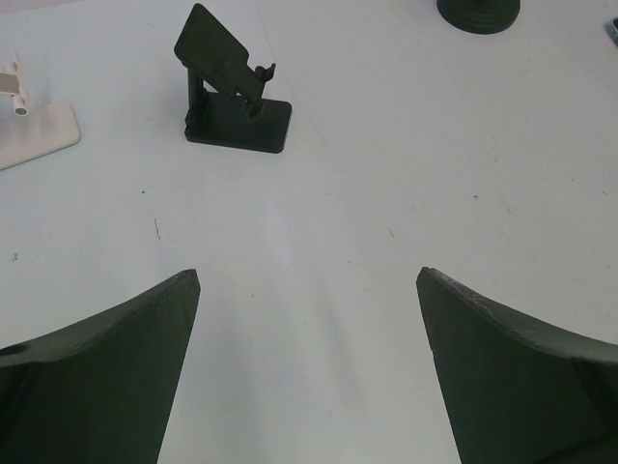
**how far is the black stand at (224, 118) away from the gripper tips
Answer in a sentence.**
The black stand at (224, 118) sits 33.7 centimetres from the gripper's fingertips.

**Give the straight-line distance between the white phone stand at (48, 130) and the tool tip. Answer in a sentence.**
Right now, the white phone stand at (48, 130) is 42.9 centimetres from the gripper tips.

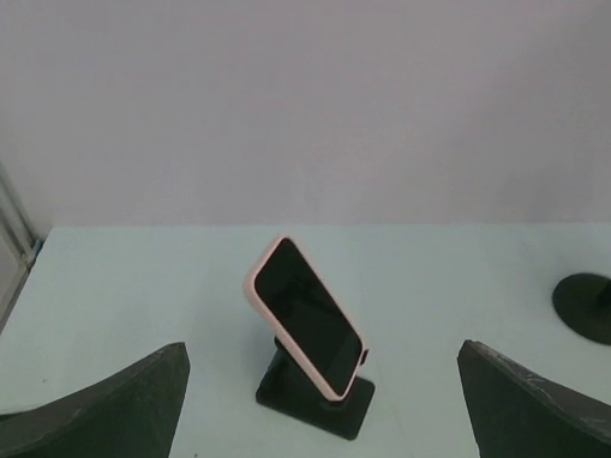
**how far is the phone at (285, 288) away from the gripper tips
Answer in a sentence.**
The phone at (285, 288) sits 24.4 centimetres from the gripper's fingertips.

**Give the straight-line distance between the black stand at (288, 392) and the tool tip. Answer in a sentence.**
Right now, the black stand at (288, 392) is 35.8 centimetres from the gripper tips.

